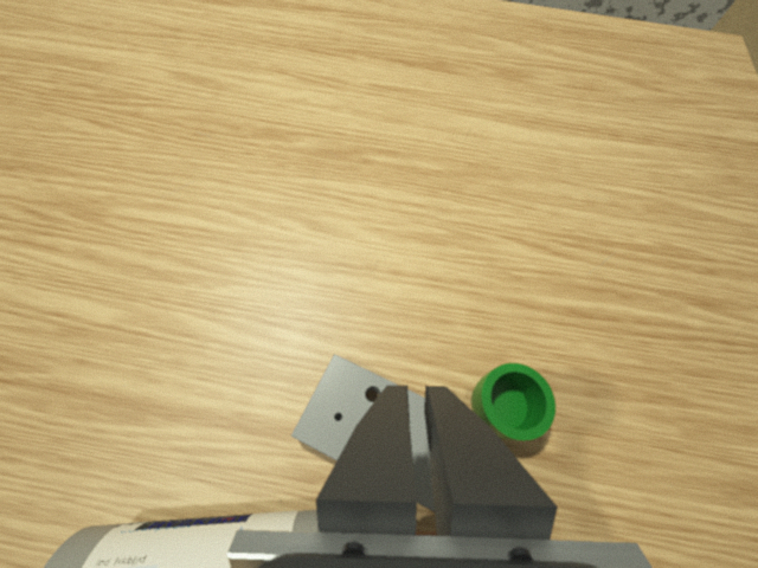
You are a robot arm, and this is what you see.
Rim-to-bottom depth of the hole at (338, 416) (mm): 9
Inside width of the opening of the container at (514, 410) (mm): 30
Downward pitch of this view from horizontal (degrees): 66
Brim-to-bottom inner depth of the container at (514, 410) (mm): 23
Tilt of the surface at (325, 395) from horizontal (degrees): 0
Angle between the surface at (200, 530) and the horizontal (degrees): 65
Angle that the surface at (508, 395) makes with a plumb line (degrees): 90
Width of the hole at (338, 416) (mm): 5
